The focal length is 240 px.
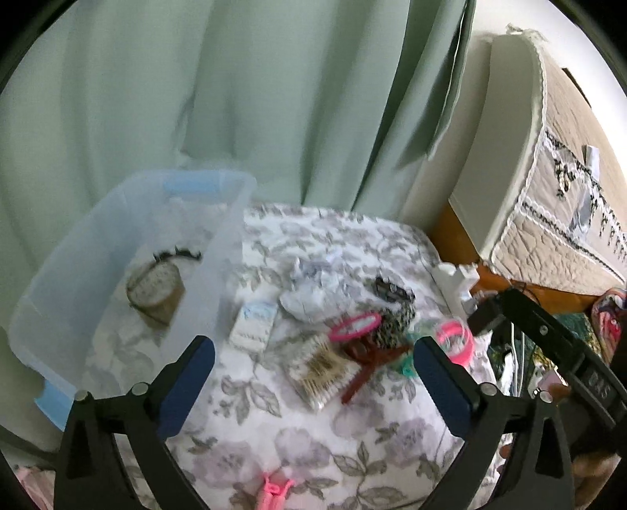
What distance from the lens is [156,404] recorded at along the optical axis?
0.056 meters

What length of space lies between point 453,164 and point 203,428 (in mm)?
638

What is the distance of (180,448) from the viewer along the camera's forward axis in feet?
0.594

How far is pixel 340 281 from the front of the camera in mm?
322

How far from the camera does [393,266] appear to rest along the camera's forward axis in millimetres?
448

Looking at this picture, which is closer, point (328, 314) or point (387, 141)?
point (328, 314)

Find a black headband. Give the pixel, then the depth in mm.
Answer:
(180, 253), 315 mm

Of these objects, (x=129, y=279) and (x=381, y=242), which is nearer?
(x=129, y=279)

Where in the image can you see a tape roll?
(156, 290)

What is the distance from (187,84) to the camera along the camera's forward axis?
0.309 m

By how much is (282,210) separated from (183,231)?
218mm

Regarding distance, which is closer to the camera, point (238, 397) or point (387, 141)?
point (238, 397)

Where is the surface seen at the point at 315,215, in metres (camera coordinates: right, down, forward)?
(0.008, -0.120, 0.525)

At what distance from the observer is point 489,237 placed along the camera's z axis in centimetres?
35.3

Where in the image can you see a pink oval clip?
(354, 325)

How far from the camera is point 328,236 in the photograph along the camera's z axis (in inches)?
19.05

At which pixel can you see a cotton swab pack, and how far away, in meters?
(317,370), 0.260 meters

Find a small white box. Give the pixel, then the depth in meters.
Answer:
(252,323), 0.291 meters

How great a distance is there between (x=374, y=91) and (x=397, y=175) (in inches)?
7.69

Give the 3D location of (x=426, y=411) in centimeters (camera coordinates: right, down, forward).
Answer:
(15.1, 18.6, 25.1)

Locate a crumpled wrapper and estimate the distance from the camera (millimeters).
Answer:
(313,290), 311 millimeters

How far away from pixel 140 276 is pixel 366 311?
13.32 inches

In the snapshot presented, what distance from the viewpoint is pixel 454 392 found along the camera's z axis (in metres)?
0.067
